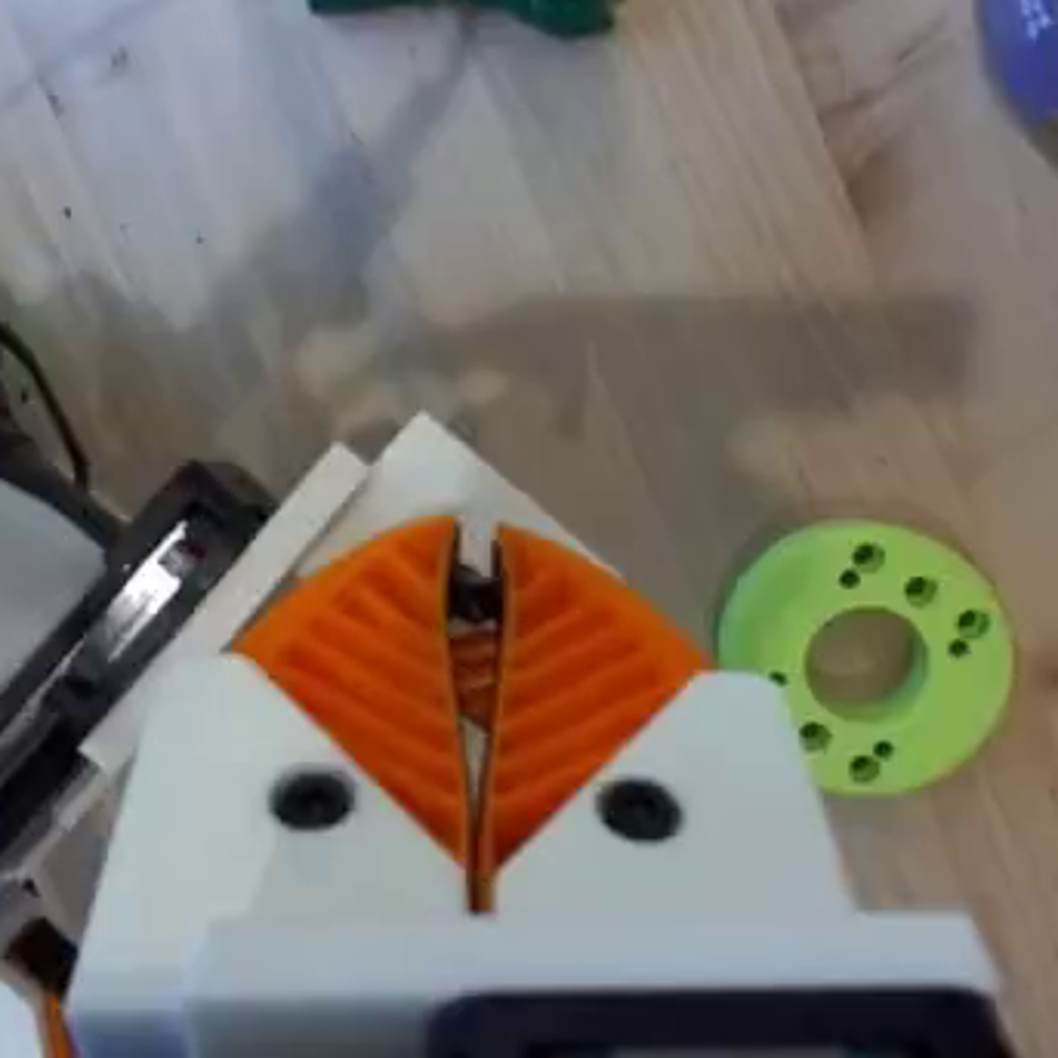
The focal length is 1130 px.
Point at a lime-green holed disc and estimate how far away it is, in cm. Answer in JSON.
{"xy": [843, 566], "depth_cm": 35.4}
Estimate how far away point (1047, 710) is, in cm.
37.2
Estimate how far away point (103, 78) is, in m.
0.377
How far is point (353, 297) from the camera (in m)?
0.378
